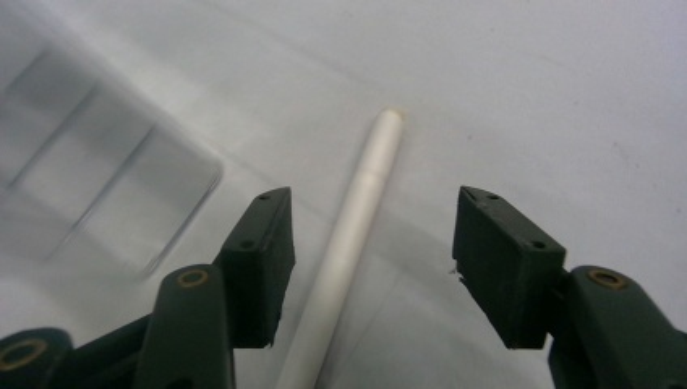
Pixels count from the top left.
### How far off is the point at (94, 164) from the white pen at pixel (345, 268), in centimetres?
The distance is about 12.5 cm.

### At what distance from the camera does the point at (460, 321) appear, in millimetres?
Depth: 128 mm.

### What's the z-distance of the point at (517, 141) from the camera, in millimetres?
It's about 144 mm away.

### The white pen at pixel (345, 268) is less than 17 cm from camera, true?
Yes.

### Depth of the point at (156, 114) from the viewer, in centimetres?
It's about 16.4 cm away.

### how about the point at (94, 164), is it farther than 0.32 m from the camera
No.

